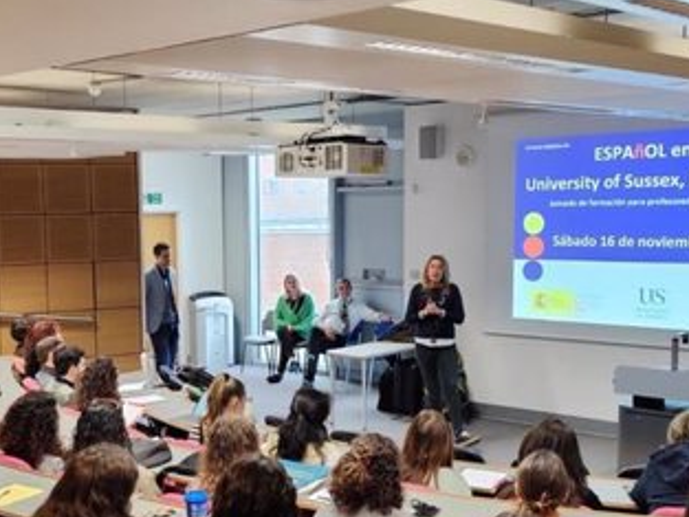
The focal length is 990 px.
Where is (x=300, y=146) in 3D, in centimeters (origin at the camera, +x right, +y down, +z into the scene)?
(-38, -91, 818)

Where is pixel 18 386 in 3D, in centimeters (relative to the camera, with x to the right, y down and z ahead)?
(-249, 97, 725)

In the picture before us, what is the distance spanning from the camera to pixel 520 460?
433 cm

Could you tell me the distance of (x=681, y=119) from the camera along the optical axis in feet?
29.7

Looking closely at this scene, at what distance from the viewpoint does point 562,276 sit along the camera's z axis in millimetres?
9817

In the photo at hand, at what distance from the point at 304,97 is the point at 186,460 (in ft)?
22.6

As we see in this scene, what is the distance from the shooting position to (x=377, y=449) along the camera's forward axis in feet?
12.0

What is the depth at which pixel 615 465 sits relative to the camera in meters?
8.77

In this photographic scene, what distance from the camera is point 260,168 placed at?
13.8 metres

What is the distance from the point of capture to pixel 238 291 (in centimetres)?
1397

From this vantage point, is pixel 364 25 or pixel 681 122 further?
pixel 681 122

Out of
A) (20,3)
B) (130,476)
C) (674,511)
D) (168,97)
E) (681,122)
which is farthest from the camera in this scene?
(168,97)

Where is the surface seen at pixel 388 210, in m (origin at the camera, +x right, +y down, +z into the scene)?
(0.52, -0.60, 12.72)

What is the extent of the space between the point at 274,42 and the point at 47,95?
22.0ft

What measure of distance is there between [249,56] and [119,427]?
1.80 m

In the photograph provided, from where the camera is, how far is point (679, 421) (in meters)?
5.00

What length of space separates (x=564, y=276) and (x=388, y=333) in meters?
2.59

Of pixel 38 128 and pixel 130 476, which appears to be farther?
pixel 38 128

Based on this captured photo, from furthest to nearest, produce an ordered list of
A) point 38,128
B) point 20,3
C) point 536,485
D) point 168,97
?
point 168,97
point 38,128
point 536,485
point 20,3

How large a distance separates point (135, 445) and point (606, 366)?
5.65 metres

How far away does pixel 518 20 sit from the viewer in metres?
4.54

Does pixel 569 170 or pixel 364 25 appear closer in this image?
pixel 364 25

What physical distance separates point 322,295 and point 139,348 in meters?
2.74
